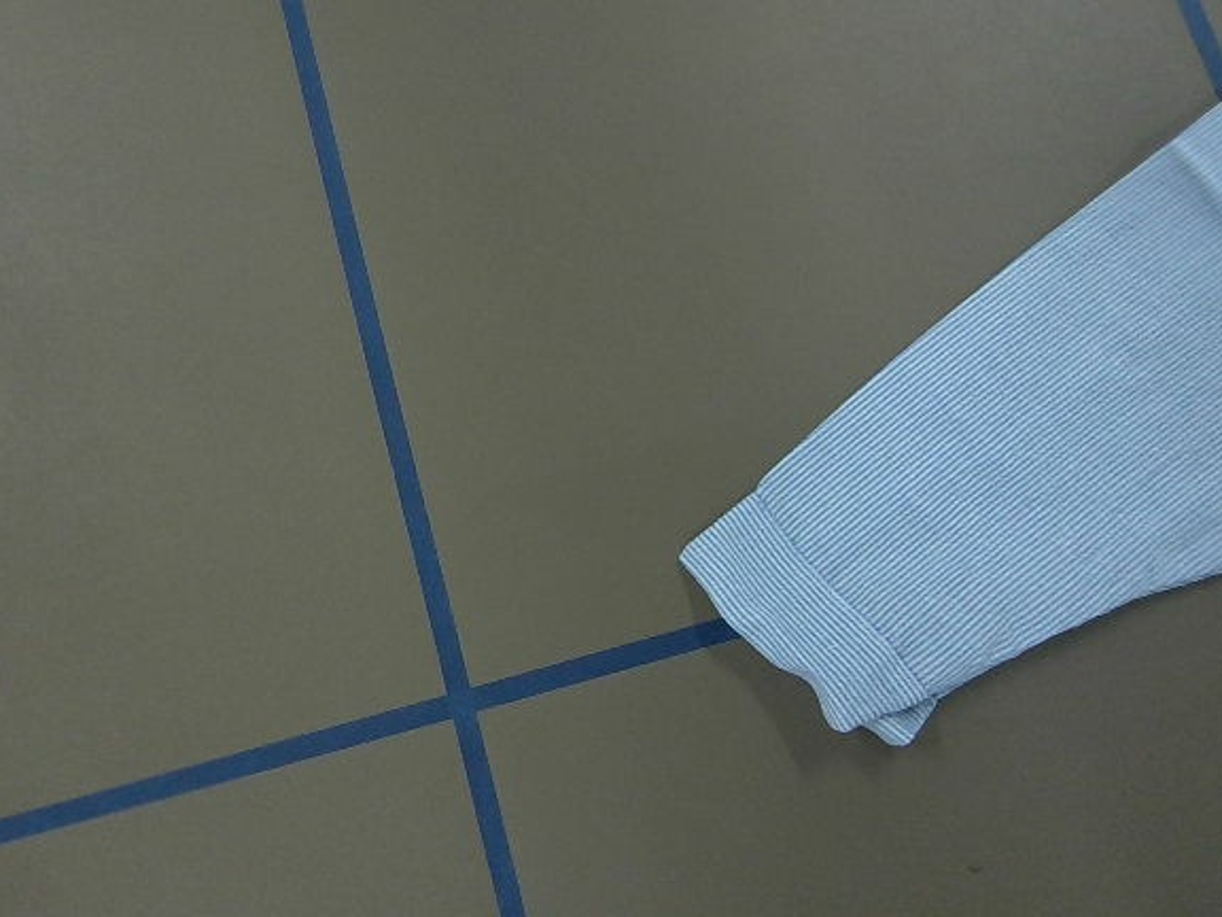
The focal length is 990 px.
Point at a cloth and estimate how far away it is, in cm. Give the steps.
Position in the image: (1053, 461)
Edge pixels: (965, 304), (1179, 584)
Size in pixels = sqrt((1179 - 965)**2 + (584 - 304)**2) = 352 px
Actual size ~ 14.5 cm
Distance from the camera = focal length * actual size / size in pixels = 990 * 14.5 / 352 = 40.8 cm
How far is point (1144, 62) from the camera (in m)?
0.449
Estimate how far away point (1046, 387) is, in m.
0.424
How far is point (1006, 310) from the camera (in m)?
0.430
